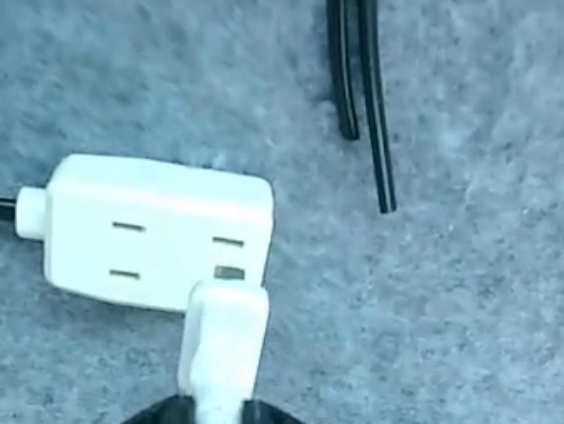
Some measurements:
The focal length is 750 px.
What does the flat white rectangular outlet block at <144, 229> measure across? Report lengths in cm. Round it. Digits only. 3
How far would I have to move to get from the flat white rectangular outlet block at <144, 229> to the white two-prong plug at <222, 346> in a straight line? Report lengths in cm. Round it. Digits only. 4
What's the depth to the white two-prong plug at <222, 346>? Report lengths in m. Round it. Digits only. 0.14
